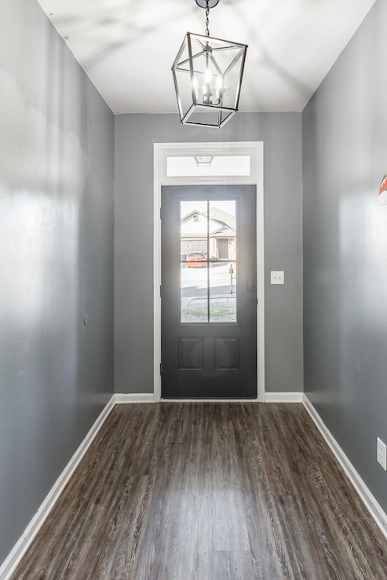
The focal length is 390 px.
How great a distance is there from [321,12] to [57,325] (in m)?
2.23

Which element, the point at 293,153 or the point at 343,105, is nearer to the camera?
the point at 343,105

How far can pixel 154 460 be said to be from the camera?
8.47ft

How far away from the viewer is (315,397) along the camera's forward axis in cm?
314

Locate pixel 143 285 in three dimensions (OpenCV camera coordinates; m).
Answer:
(-0.46, -0.05, 3.53)

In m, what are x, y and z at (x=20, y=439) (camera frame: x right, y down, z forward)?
(-0.78, 0.68, 1.81)

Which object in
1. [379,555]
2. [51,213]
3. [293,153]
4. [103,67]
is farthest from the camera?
[293,153]

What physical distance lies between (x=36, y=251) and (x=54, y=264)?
239 mm

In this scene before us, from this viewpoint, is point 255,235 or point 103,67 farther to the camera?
point 255,235

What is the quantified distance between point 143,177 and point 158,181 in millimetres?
140

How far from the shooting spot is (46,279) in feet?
6.83

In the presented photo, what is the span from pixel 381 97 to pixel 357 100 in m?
0.33

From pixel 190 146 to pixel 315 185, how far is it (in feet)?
3.80

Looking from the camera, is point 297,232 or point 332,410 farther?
point 297,232

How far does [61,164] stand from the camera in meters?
2.28

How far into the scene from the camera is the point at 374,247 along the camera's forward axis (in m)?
1.98

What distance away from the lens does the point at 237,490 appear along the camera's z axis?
2226 mm

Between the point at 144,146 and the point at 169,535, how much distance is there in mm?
2940

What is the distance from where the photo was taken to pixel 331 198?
2657 mm

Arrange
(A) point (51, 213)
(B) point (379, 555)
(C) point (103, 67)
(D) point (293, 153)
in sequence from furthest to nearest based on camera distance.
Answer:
1. (D) point (293, 153)
2. (C) point (103, 67)
3. (A) point (51, 213)
4. (B) point (379, 555)

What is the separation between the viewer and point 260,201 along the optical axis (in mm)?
3436

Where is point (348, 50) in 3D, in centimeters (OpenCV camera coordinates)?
(93, -145, 226)

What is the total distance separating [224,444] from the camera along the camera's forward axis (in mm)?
2761
